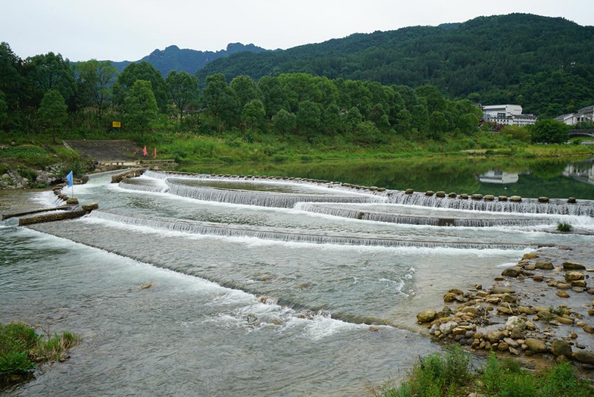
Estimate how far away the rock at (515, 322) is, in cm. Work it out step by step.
Edges: (504, 324), (525, 324)
Real span: about 37.8 cm
Span in pixels = 525 - 504 = 21 px
Focal length: about 420 px
Distance = focal length * real span / span in pixels = 420 * 37.8 / 21 = 756.0 cm
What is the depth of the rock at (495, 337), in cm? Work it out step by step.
Edges: (484, 336), (503, 336)
Real span: about 33.9 cm
Span in pixels = 503 - 484 = 19 px
Distance = focal length * real span / span in pixels = 420 * 33.9 / 19 = 749.4 cm
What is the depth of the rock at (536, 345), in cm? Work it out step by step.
Edges: (525, 343), (548, 349)
Real span: about 38.9 cm
Span in pixels = sqrt((548 - 525)^2 + (349 - 343)^2) = 24 px
Distance = focal length * real span / span in pixels = 420 * 38.9 / 24 = 680.8 cm
